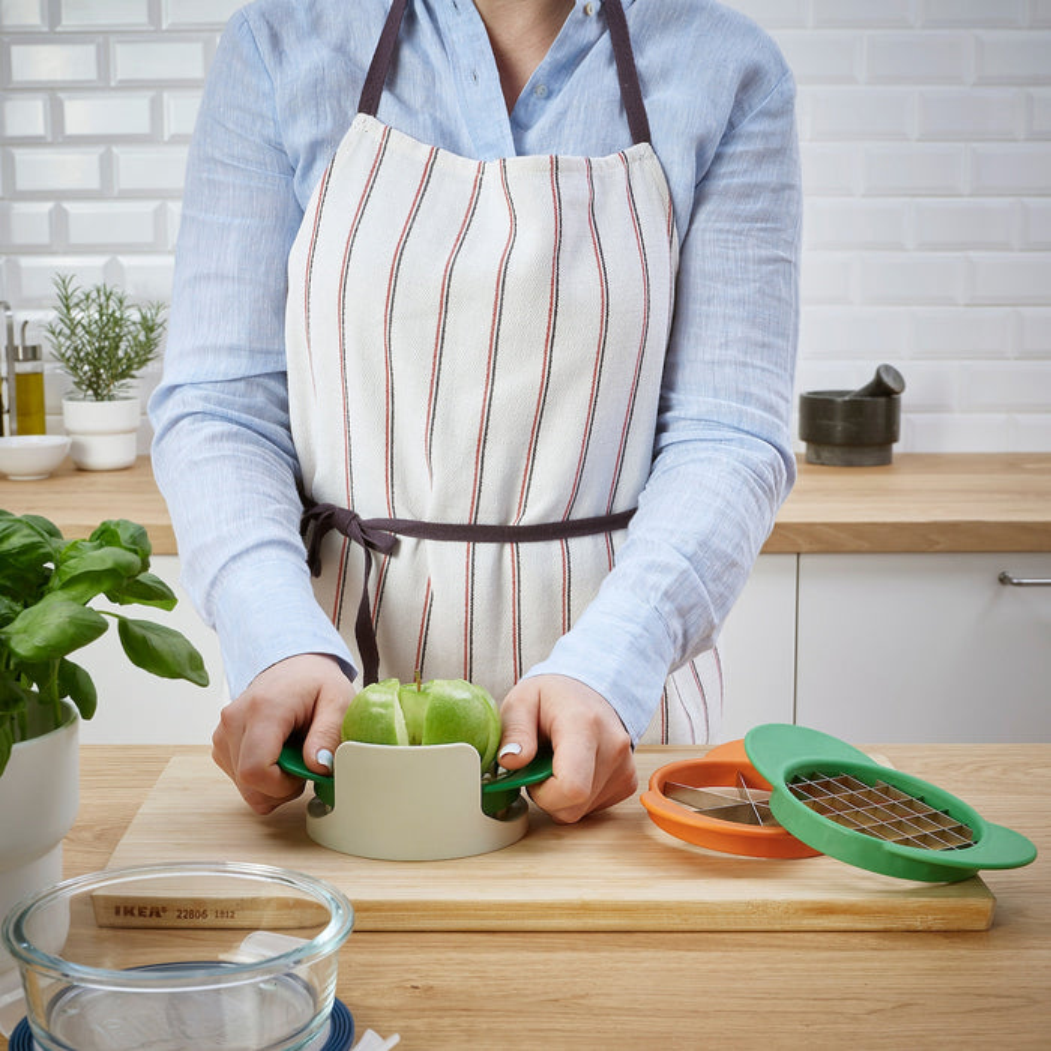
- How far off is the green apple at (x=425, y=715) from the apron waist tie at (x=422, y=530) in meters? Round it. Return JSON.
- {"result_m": 0.3}
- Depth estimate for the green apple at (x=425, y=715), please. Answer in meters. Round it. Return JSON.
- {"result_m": 1.1}
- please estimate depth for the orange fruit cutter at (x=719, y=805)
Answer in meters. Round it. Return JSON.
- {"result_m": 1.2}
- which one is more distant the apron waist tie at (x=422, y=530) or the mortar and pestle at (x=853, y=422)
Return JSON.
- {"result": "mortar and pestle"}
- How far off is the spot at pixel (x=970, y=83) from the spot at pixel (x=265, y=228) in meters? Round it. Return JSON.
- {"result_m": 1.3}
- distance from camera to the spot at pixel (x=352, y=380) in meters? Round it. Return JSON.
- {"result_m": 1.4}
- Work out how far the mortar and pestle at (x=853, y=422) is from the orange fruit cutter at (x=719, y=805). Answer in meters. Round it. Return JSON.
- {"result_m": 1.2}
